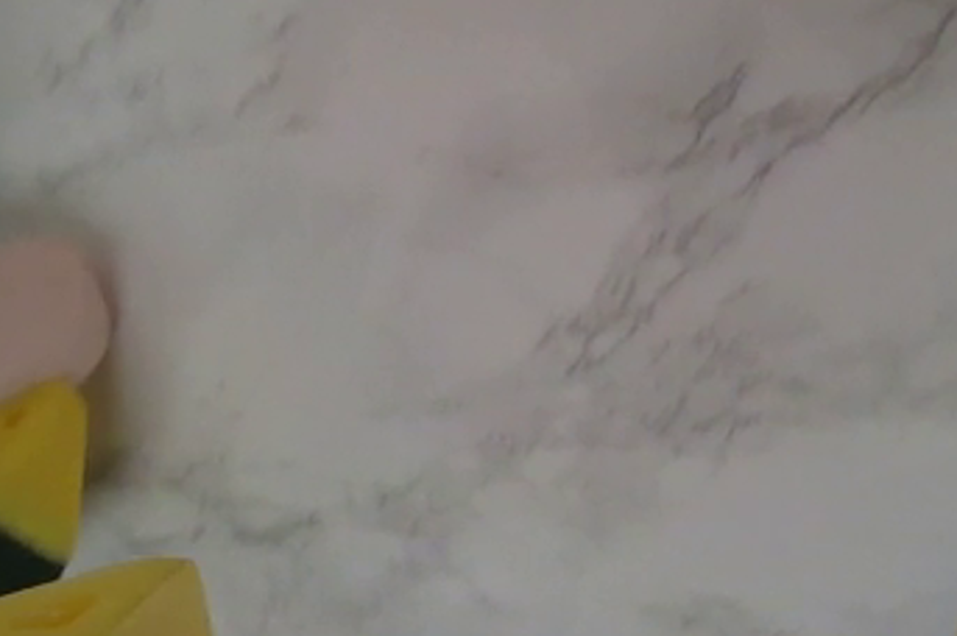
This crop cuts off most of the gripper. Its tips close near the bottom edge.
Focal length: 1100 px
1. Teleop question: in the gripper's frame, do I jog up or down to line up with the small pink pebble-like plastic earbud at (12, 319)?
down
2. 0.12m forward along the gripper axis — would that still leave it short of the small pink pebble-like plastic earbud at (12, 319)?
yes
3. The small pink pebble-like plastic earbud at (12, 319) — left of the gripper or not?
yes
